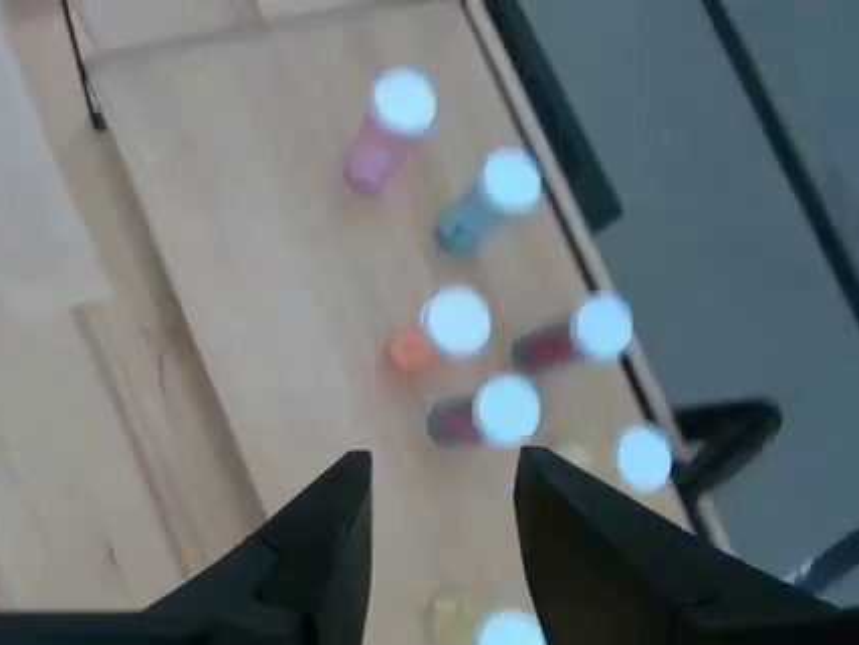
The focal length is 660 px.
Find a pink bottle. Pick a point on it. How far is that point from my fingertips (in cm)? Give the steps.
Where the fingertips would meet: at (447, 477), depth ~ 10.9 cm
Pink bottle: at (404, 99), depth ~ 26.0 cm
Forward = object depth - fingertip depth = 26.0 - 10.9 = 15.1 cm
Right of the fingertips ~ -0.2 cm
Down from the fingertips ~ -12.5 cm
Total distance = sqrt(forward**2 + right**2 + down**2) = sqrt(15.1**2 + (-0.2)**2 + (-12.5)**2) = 19.6 cm
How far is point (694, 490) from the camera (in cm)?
35.8
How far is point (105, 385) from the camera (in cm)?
31.2
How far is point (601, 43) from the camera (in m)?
1.543
